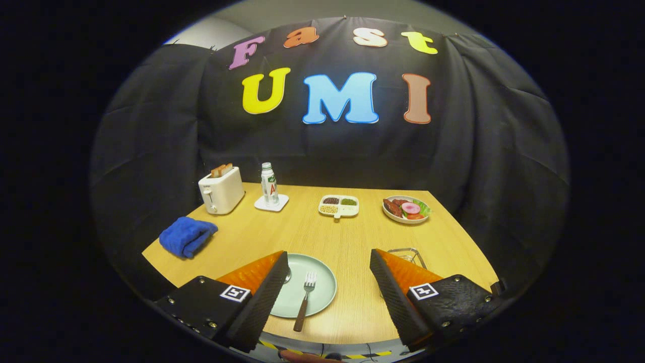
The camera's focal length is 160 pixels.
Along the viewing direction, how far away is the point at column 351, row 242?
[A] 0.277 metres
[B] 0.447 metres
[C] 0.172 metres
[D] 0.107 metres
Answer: [B] 0.447 metres
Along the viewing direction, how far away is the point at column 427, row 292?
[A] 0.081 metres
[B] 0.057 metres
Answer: [B] 0.057 metres
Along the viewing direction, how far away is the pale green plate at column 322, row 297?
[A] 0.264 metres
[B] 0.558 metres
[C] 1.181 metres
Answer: [A] 0.264 metres
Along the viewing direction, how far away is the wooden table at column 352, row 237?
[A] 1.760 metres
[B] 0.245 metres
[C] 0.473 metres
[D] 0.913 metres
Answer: [C] 0.473 metres
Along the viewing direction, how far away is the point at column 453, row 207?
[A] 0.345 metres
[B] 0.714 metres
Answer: [B] 0.714 metres
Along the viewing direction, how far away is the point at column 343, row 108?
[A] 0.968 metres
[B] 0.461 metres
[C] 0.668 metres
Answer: [C] 0.668 metres
